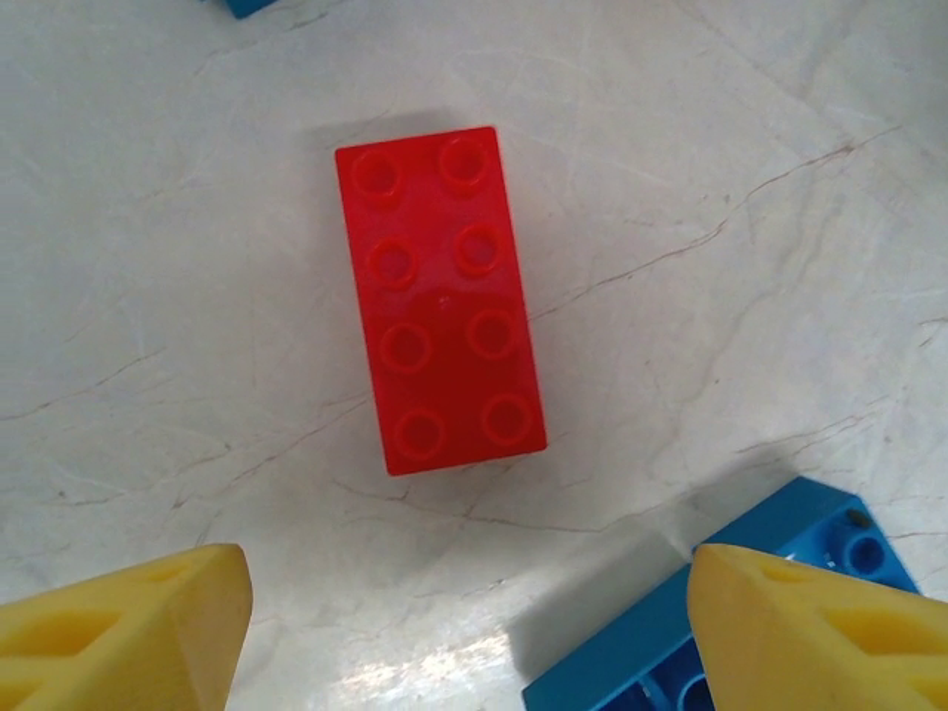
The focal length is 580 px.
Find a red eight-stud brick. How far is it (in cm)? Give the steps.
Position in the image: (440, 301)
Opposite edges: (414, 137), (468, 463)
Apparent size = √((468 - 414)² + (463 - 137)²) = 330 px
True size ≈ 6.2 cm
Distance from the camera = focal length × true size / apparent size = 580 × 6.2 / 330 = 10.9 cm
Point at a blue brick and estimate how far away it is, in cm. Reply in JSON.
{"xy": [646, 634], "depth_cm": 11.8}
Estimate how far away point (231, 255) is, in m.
0.13
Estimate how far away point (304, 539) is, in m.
0.13
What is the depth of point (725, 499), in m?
0.13
